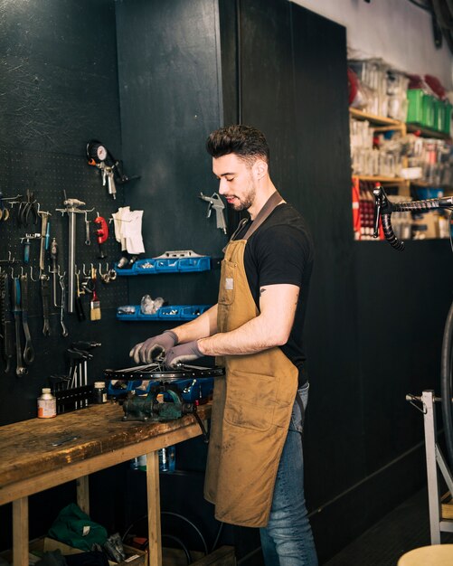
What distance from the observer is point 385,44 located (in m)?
5.13

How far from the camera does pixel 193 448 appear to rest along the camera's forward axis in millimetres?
3186

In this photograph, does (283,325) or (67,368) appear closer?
(283,325)

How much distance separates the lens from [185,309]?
3.12 m

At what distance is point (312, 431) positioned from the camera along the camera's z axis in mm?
3604

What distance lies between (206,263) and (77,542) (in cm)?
120

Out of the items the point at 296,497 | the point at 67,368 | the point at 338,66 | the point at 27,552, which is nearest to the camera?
the point at 27,552

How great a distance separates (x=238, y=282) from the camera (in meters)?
2.63

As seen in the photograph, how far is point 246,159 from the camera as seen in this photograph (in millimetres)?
2658

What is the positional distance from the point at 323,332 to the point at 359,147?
1438 mm

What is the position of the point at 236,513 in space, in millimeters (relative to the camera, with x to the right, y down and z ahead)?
(34, 792, 2561)

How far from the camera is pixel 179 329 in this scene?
9.47 feet

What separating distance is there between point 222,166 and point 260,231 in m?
0.31

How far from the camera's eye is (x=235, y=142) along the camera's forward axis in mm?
2641

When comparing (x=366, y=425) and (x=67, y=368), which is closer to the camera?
(x=67, y=368)

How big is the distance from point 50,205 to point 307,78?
151cm

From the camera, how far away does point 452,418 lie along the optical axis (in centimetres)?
239

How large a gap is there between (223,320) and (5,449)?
869mm

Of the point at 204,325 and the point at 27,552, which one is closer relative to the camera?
the point at 27,552

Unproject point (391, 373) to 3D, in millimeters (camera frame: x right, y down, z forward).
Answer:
(987, 542, 4441)

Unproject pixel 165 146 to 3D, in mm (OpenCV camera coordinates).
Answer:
(-273, -605, 3311)

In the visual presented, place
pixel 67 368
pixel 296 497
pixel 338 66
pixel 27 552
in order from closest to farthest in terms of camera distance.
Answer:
pixel 27 552 < pixel 296 497 < pixel 67 368 < pixel 338 66

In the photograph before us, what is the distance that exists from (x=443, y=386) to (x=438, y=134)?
12.7ft
